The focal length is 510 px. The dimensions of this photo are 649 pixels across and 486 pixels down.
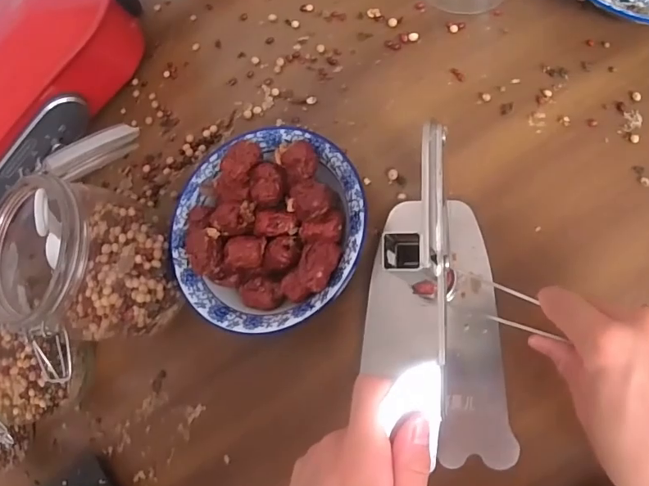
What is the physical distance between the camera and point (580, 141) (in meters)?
0.33

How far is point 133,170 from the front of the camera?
1.467 ft

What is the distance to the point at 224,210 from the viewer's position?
1.106ft

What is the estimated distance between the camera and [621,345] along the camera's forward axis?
0.19 meters

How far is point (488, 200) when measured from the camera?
344 millimetres

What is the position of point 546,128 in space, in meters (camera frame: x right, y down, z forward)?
(0.158, -0.090, 0.340)

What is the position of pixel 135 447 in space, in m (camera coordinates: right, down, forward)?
(-0.173, 0.168, 0.394)

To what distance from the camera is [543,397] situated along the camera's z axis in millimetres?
308

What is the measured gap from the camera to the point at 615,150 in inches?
12.60

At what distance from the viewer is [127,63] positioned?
44.2 centimetres

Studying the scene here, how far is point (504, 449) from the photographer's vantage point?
302 mm

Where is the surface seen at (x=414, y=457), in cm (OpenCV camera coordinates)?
(4.1, 10.1, 21.9)
